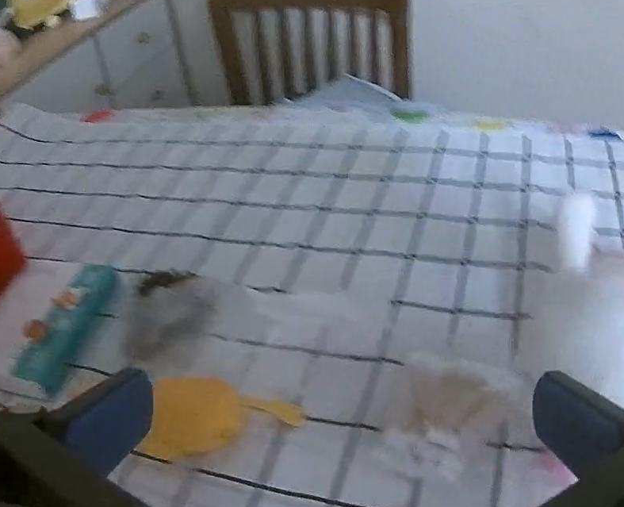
* **the teal packet at pixel <70, 324> camera distance (metres):** 0.370
* **camera distance difference the surface at <236, 55> vs the surface at <551, 166> (metres):** 0.769
* **sensor-to-surface at <149, 313> distance (metres):** 0.384
* **deeper of the surface at <279, 38> and the surface at <260, 290>:** surface at <279, 38>
* **estimated depth of the surface at <51, 188> (metres):** 0.561
* **the teal packet at pixel <70, 324>–the surface at <51, 188> distance (metres):** 0.245
